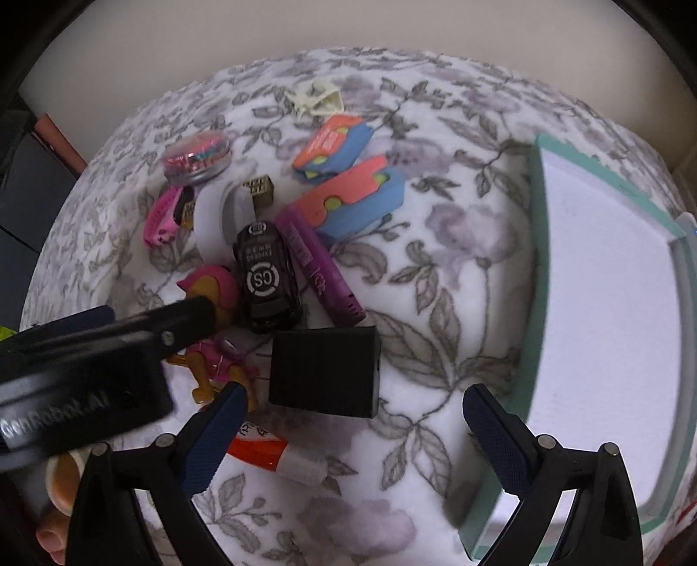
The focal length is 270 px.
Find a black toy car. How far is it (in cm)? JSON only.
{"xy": [266, 274], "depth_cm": 13.4}
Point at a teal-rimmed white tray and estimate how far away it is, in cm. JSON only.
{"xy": [542, 279], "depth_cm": 11.9}
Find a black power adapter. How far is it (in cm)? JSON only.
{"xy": [325, 370], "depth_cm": 11.6}
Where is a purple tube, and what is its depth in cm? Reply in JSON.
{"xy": [320, 266], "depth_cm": 14.0}
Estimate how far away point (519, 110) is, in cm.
19.3
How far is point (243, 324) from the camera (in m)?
0.16
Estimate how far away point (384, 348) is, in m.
0.14
